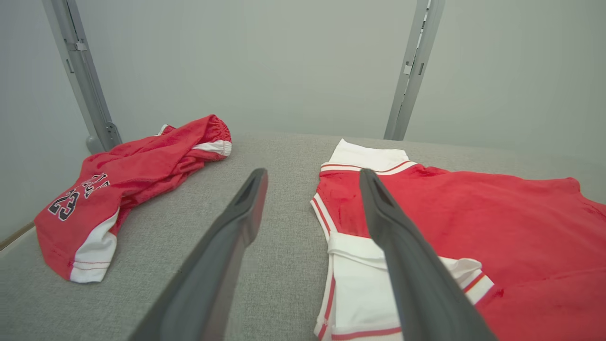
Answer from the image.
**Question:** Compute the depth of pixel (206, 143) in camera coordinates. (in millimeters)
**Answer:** Approximately 344 mm.

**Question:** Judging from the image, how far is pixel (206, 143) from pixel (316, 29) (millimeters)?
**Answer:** Around 507 mm, point to point.

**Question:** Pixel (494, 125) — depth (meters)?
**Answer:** Maybe 0.78 m.

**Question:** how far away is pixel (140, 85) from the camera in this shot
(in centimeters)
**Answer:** It's roughly 74 cm from the lens.

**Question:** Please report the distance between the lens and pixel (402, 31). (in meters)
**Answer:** Somewhere near 0.65 m.

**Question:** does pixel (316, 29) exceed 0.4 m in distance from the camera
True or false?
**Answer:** true

